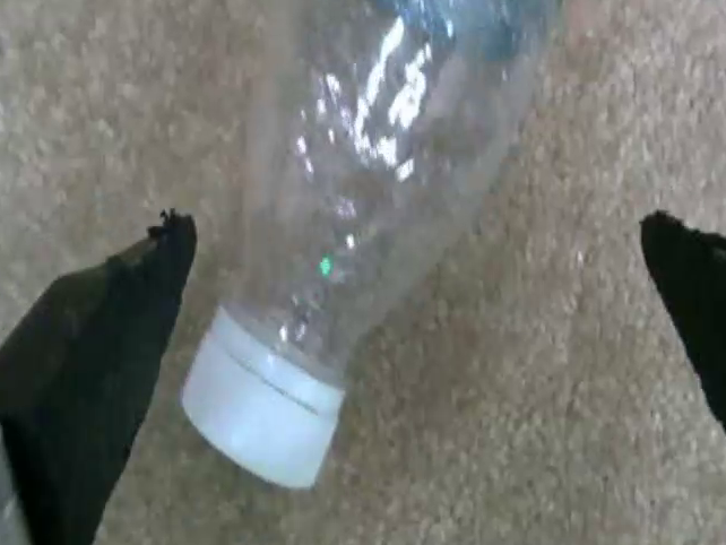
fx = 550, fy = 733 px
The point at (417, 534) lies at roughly 14 centimetres from the camera.
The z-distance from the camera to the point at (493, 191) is 15 centimetres.
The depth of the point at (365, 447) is 14 centimetres.
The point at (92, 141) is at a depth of 14 centimetres.
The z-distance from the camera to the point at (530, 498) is 14 centimetres.
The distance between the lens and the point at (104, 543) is 13 centimetres.
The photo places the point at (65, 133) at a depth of 14 centimetres.
